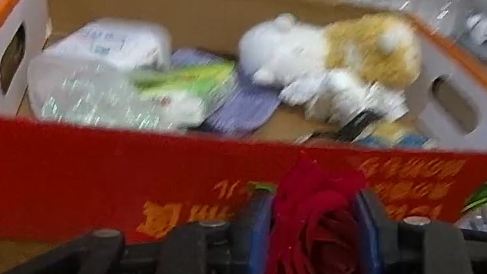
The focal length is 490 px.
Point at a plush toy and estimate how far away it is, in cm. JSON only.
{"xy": [338, 53], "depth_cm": 36.5}
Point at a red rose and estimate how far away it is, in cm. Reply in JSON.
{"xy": [315, 252], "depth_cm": 13.3}
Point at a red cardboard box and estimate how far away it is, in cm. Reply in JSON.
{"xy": [188, 173], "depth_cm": 18.8}
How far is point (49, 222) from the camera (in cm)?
18.1
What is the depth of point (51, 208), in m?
0.177
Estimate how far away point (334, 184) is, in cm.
14.9
